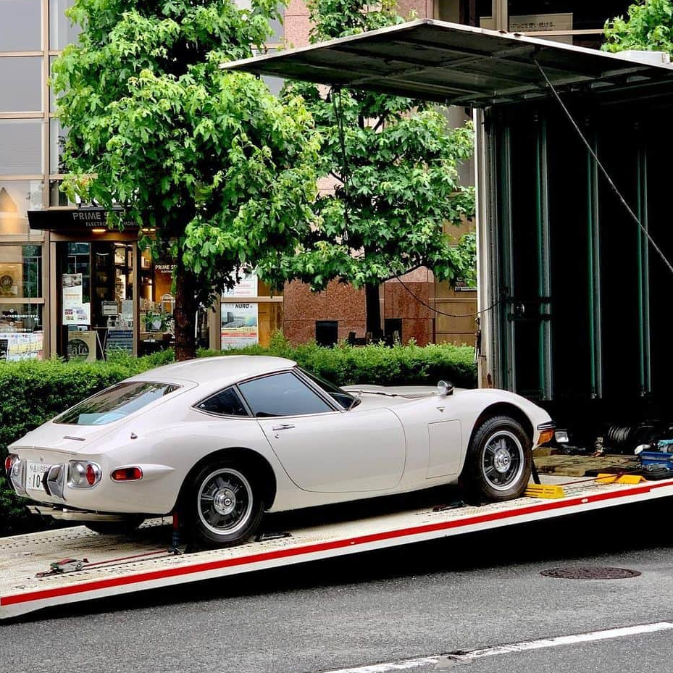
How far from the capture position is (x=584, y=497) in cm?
883

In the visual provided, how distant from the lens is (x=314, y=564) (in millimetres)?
9341

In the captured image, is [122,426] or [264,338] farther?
[264,338]

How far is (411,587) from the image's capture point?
332 inches

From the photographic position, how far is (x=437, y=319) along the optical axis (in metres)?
23.9

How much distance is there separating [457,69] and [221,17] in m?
4.45

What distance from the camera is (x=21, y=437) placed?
9.66m

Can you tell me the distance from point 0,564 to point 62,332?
16.7m

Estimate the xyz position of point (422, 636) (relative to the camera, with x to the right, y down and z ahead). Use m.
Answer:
(0.48, 1.69, 6.91)

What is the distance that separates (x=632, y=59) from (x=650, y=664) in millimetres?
5011

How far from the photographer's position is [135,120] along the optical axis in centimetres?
1264

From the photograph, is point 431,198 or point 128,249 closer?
point 431,198

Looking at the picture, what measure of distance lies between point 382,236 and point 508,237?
7294 millimetres

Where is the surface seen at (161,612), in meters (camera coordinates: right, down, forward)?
(-1.11, 1.74, 7.74)

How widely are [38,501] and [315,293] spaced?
12.9 meters

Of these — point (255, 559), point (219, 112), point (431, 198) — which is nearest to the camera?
point (255, 559)

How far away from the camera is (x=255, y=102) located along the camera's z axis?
13142 mm

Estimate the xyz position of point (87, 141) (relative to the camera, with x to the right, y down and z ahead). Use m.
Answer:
(-2.72, -2.13, 13.31)

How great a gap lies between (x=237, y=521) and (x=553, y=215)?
4.78m

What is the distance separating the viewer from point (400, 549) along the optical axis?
9.94m

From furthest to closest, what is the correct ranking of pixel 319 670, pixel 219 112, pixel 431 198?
1. pixel 431 198
2. pixel 219 112
3. pixel 319 670

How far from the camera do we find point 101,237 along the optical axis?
24100mm

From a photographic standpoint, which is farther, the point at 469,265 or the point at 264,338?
the point at 264,338
